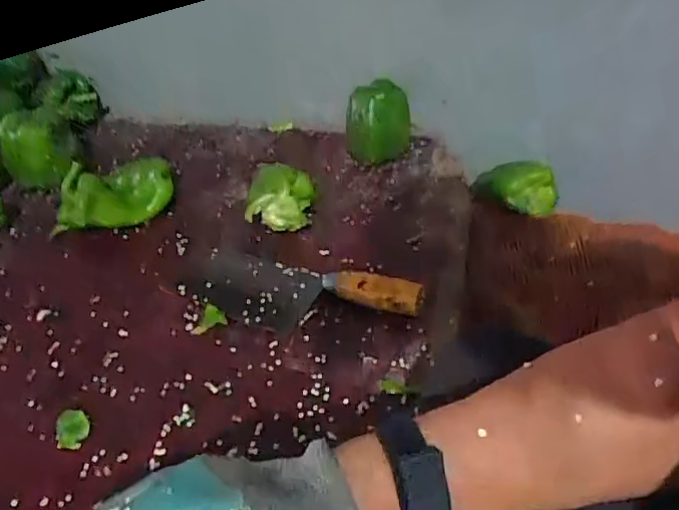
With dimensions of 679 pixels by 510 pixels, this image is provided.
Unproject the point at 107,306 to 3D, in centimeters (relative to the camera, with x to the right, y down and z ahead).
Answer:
(-23.0, 5.1, 58.9)

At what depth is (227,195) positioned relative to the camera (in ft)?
2.273

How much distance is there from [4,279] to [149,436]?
27.3 centimetres

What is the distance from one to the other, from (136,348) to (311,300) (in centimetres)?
16.8

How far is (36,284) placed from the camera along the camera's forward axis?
0.615m

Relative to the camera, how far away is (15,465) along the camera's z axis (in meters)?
0.469

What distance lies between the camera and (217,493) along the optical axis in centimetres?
26.2

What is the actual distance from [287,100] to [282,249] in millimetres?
273

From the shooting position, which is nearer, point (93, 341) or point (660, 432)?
point (660, 432)

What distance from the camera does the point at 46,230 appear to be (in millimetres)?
695

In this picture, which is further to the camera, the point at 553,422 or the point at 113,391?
the point at 113,391

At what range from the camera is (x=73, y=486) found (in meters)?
0.451

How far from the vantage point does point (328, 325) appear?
1.820 ft

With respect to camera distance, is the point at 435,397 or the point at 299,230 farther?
the point at 299,230

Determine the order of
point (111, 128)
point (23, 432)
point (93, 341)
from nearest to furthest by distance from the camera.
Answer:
point (23, 432) < point (93, 341) < point (111, 128)

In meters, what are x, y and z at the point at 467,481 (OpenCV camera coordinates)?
(0.062, 0.109, 0.287)

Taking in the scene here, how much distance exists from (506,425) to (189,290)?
38.8 centimetres

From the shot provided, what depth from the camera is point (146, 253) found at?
64.7 cm

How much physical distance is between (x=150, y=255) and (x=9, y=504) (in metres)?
0.277

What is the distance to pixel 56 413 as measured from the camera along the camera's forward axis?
0.500 m

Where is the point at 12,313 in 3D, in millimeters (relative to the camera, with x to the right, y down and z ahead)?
(-321, 58, 584)

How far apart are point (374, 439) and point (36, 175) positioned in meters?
0.590

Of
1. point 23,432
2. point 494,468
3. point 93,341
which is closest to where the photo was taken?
point 494,468
